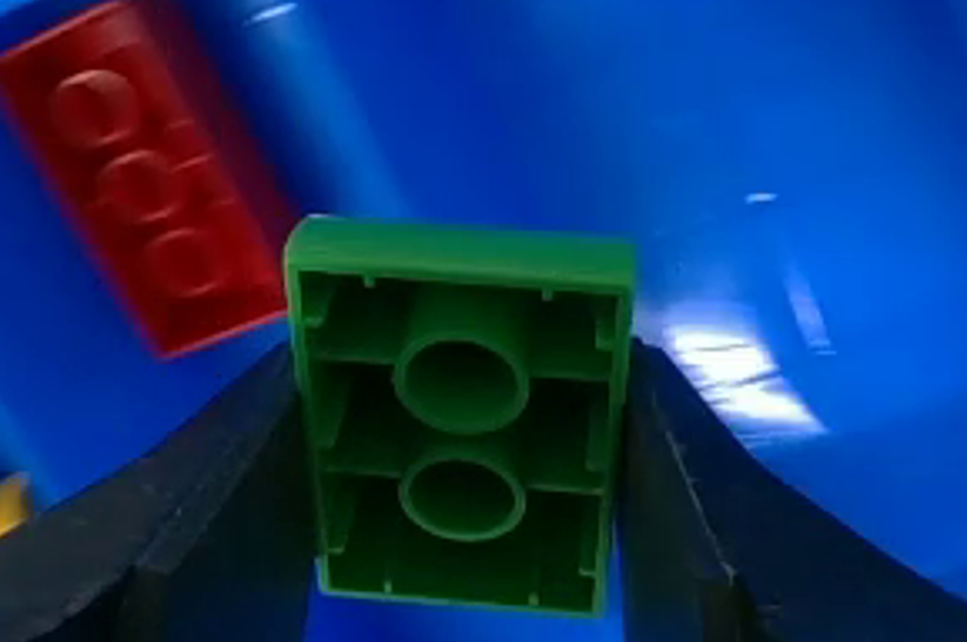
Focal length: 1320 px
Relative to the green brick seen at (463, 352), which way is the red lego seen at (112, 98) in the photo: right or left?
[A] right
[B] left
B

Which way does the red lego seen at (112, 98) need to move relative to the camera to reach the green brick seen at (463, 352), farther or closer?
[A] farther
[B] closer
B

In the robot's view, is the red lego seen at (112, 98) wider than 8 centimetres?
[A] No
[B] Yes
A

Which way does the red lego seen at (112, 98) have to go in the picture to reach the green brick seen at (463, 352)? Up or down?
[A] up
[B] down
B

